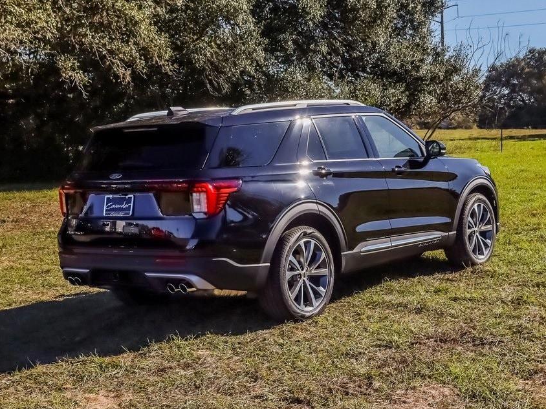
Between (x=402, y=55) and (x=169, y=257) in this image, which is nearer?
(x=169, y=257)

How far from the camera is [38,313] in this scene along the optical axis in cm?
696

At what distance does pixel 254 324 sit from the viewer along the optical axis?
595cm

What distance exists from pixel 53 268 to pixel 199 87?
1398 centimetres

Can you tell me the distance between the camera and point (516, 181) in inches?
720

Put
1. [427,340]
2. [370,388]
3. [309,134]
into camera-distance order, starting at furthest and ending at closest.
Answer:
[309,134]
[427,340]
[370,388]

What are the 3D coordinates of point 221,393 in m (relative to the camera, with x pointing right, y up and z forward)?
(-0.29, -1.06, 4.43)

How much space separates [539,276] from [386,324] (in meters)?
2.10

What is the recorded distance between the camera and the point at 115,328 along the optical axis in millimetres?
6162

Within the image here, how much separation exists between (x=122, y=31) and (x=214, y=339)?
12538 mm

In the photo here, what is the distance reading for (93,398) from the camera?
449 cm

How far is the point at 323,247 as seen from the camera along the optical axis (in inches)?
241

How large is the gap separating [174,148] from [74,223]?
103cm

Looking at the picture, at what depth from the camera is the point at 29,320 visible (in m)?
6.66

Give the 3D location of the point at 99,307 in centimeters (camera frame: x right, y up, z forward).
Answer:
(-154, -92, 702)

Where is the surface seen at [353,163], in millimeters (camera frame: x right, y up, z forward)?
(666, 343, 6558)

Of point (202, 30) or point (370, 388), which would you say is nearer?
point (370, 388)

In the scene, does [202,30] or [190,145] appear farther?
[202,30]

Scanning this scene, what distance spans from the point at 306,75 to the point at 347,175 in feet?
55.5

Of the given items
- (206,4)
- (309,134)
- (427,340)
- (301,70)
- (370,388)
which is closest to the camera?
(370,388)

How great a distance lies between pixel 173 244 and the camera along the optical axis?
5.43 meters

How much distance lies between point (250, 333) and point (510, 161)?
2371 centimetres

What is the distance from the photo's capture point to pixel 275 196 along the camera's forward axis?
5.74 m
